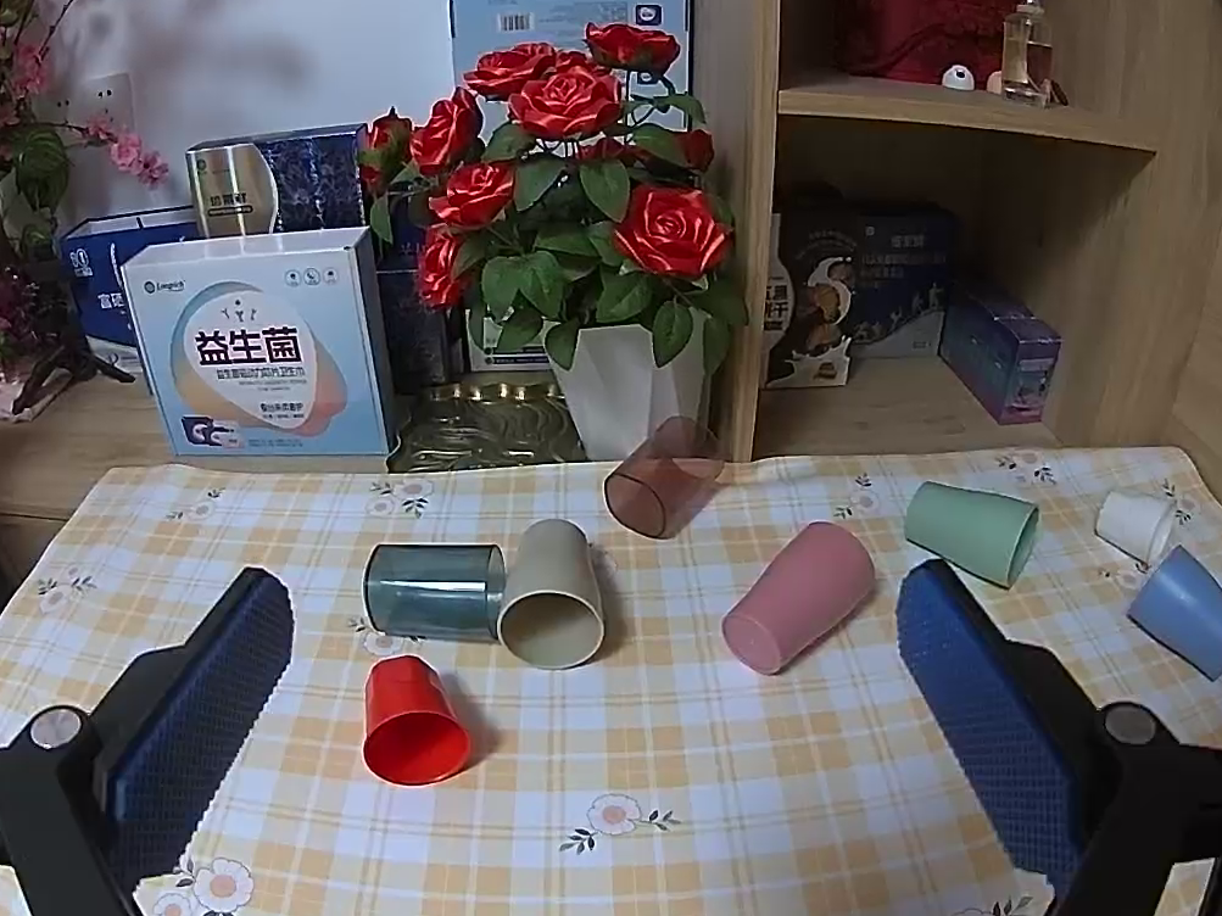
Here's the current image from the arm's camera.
Query: Using only one horizontal arrow key, which one, left or right, walks a crosshair from the pink cup at (821,575) onto the white cup at (1139,525)?
Result: Right
Query: Which sideways nudge to the beige cup at (550,619) is the risky one with the white cup at (1139,525) nearby, left or right from the camera's view?
Result: Right
Query: Counting objects from the left edge of the photo, would the green cup at (983,531) be counted before the beige cup at (550,619)?
Result: No
Query: Pushing the blue cup at (1179,608) from its left side in the image, would it travel toward the edge or the middle of the photo?
Result: The edge
Query: If a grasp were aimed at the exact centre of this view, on which side of the pink cup at (821,575) would the gripper close, left or right?
Result: Left
